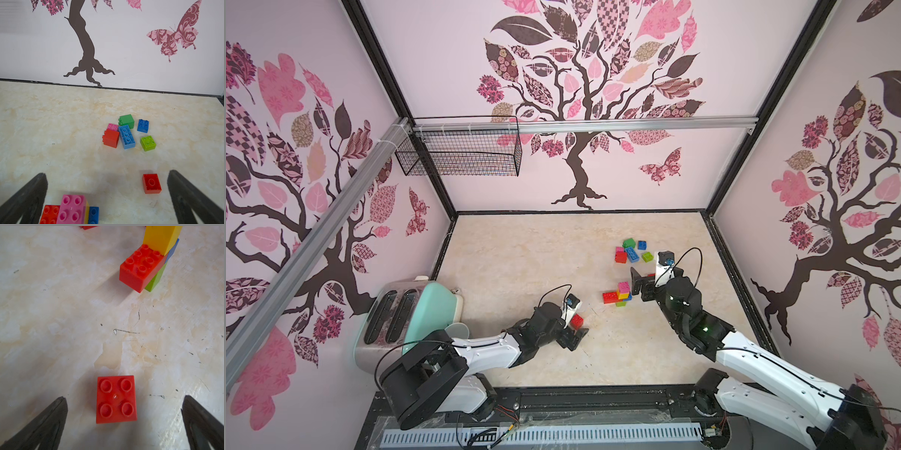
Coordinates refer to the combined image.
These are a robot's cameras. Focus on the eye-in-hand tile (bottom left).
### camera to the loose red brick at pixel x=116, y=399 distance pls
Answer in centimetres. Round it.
10cm

